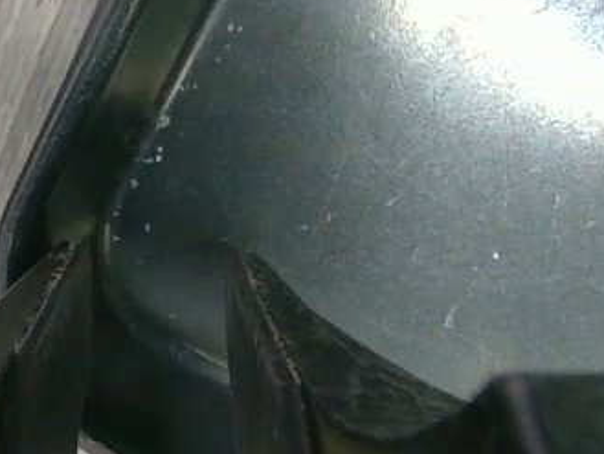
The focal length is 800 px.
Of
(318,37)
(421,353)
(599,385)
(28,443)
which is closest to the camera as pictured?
(599,385)

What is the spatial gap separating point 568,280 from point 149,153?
0.274 ft

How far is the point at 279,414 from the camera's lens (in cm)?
8.1

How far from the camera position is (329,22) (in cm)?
14.4

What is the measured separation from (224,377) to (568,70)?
88 millimetres

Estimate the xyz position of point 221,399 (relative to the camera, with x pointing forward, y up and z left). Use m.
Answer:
(0.166, -0.035, 0.017)

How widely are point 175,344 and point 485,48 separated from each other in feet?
0.27

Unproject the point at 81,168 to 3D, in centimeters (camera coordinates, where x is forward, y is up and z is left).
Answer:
(14.5, 1.1, 4.2)

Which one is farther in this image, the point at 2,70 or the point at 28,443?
the point at 2,70

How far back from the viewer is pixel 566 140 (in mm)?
153

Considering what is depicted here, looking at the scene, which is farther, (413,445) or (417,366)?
(417,366)

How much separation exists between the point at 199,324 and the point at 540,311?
6.7 centimetres

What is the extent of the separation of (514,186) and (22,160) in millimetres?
96

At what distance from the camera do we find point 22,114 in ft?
0.50

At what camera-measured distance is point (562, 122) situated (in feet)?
0.50

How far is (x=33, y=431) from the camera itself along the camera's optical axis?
87 millimetres

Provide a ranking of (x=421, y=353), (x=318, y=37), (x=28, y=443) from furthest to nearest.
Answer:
(x=421, y=353)
(x=318, y=37)
(x=28, y=443)

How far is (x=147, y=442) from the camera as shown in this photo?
0.514 ft

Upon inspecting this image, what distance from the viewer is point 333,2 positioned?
143 mm

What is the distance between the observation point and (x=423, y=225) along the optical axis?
0.519ft

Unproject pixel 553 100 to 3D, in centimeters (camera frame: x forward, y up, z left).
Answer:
(15.1, 2.3, -4.4)

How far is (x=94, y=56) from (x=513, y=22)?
0.07m

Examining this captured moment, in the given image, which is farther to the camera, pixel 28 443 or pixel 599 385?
pixel 28 443
